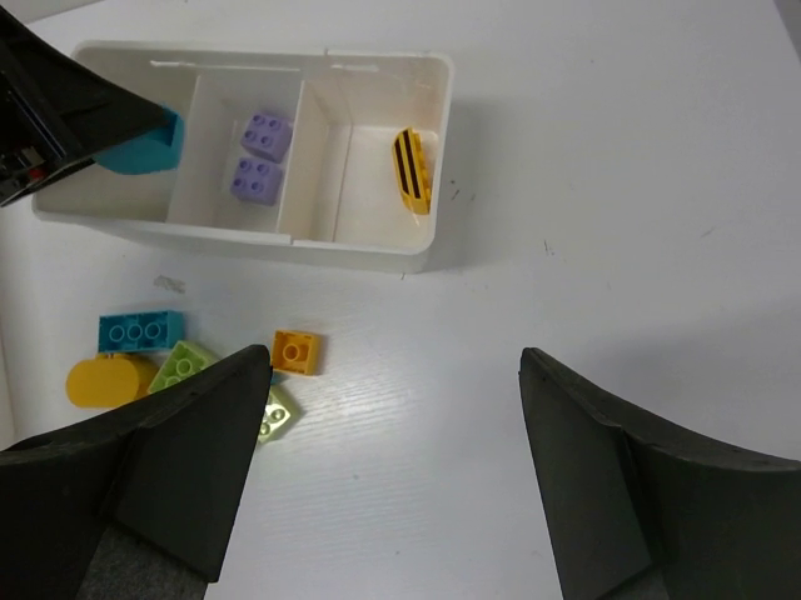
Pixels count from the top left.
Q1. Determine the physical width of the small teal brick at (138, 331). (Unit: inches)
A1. 1.3in

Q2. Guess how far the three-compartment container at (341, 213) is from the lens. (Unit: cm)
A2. 41.4cm

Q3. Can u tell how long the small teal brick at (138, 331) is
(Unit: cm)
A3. 6.8cm

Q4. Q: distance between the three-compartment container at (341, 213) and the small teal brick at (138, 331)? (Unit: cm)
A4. 19.5cm

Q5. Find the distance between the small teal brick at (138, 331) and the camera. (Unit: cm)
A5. 40.4cm

